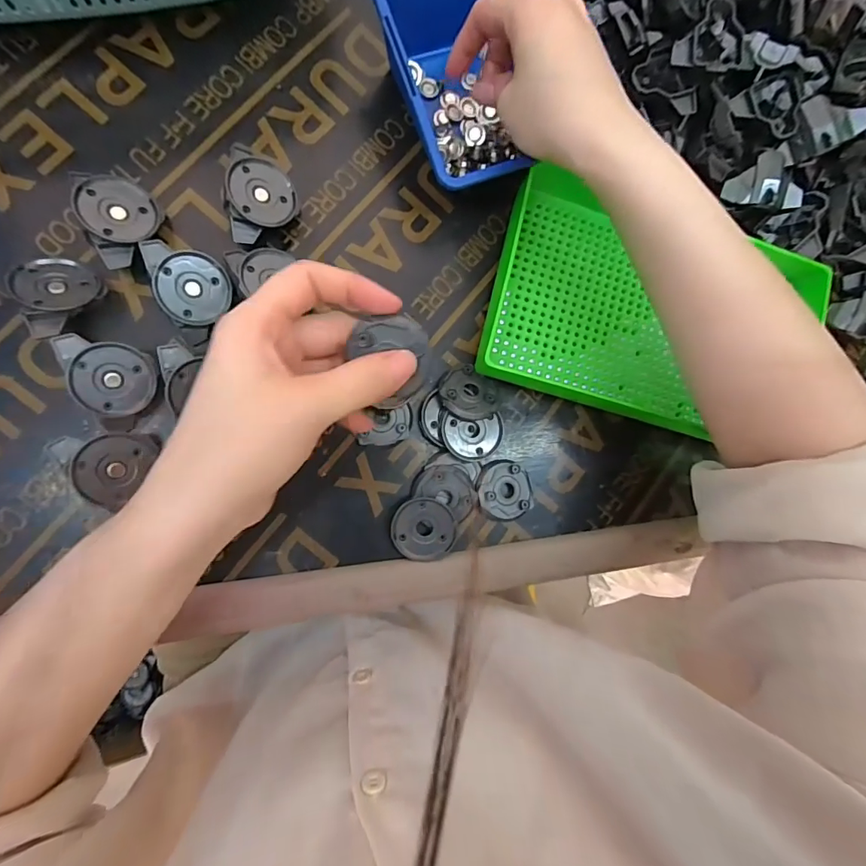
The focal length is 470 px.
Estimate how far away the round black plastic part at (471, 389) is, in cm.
31.8
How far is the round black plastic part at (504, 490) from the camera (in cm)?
32.6
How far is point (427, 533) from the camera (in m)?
0.306
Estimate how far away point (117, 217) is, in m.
0.275
